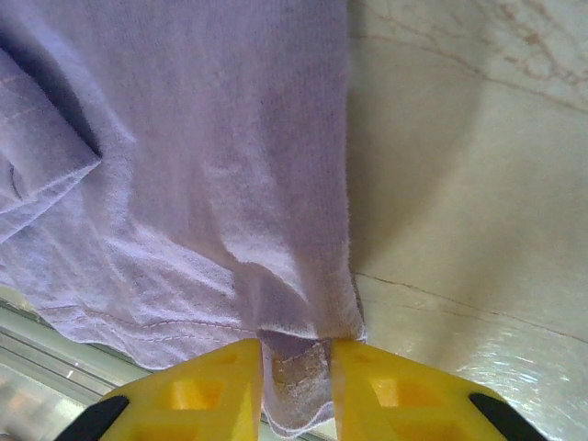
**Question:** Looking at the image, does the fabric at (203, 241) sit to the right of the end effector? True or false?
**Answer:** false

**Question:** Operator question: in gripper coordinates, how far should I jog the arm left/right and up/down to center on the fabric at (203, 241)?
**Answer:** 22 mm left, 31 mm up

